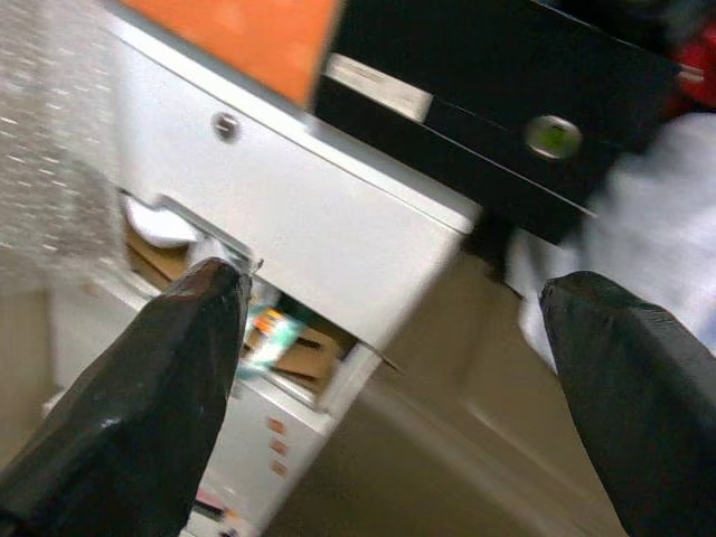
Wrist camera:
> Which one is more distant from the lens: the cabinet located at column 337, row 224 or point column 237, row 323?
The cabinet located at column 337, row 224 lies farther out.
